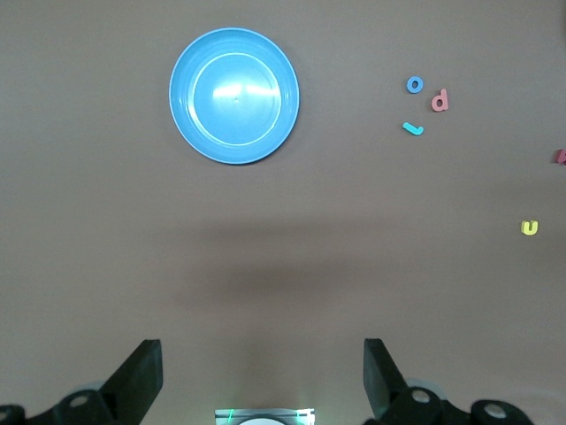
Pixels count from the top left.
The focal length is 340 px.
Operator: Width across the blue plate, please.
1: 0.397m
2: 0.196m
3: 0.096m
Robot: 2
Operator: Depth of the blue plate from the viewer?
1: 0.533m
2: 0.358m
Robot: 1
